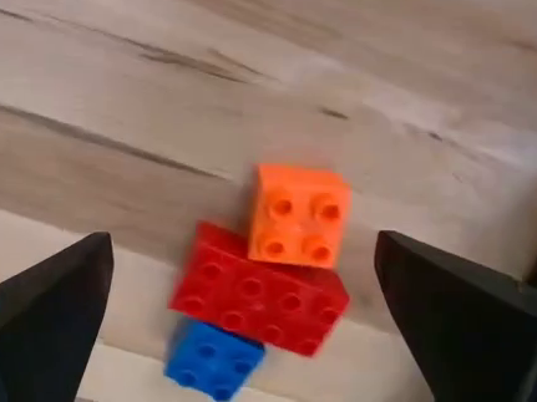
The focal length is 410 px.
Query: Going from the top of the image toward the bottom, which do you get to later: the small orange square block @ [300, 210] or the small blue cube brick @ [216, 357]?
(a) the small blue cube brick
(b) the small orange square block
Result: a
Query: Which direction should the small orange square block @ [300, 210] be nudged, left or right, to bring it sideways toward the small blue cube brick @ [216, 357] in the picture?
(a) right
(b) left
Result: b
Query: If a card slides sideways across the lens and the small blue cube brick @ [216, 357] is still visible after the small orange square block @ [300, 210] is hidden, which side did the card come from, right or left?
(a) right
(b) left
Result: a
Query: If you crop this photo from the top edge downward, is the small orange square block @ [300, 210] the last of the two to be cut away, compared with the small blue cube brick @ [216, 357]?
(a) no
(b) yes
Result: a
